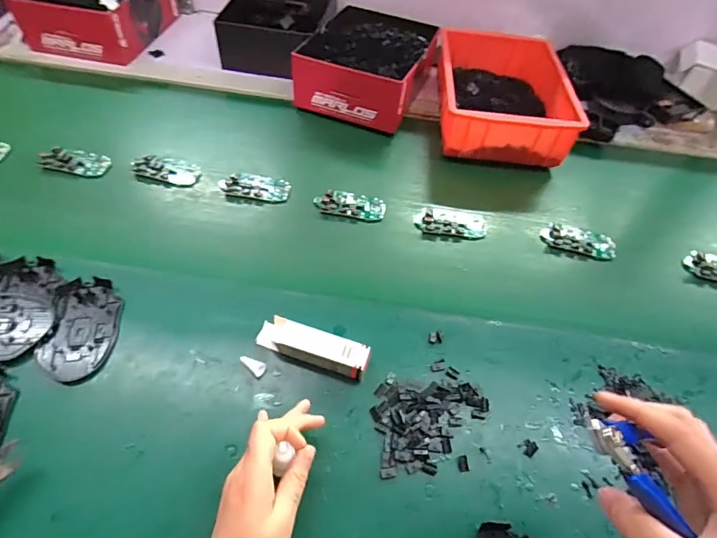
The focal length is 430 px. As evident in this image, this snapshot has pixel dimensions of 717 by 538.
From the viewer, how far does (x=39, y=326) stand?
45.2 centimetres

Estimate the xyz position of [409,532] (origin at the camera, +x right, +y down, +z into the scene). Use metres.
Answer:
(0.045, 0.231, 0.373)

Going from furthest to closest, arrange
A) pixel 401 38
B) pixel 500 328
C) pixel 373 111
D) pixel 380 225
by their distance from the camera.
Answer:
1. pixel 401 38
2. pixel 373 111
3. pixel 380 225
4. pixel 500 328

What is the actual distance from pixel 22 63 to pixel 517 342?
0.969 meters

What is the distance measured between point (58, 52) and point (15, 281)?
20.70 inches

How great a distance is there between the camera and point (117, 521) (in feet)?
1.193

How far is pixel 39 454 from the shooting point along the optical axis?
0.388 metres

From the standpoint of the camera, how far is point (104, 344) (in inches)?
17.73

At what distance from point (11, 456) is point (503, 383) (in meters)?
0.474

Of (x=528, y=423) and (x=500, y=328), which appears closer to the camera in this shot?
(x=528, y=423)

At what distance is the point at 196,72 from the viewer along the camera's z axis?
2.538 feet

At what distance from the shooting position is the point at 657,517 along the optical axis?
9.27 inches

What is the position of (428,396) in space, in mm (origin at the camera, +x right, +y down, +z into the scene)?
(72, 132, 440)

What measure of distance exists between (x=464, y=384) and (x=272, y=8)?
772mm

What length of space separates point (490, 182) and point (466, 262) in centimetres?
25.9

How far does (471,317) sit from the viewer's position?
508 mm

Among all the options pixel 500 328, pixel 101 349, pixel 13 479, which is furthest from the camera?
pixel 500 328

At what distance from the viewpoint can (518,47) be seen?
78.8cm

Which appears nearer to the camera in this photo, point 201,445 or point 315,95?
point 201,445

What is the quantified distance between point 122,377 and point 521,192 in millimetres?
641

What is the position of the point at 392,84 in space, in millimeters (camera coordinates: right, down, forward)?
(53, -285, 659)

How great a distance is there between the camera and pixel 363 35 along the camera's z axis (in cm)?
78.2

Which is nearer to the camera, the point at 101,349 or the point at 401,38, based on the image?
the point at 101,349
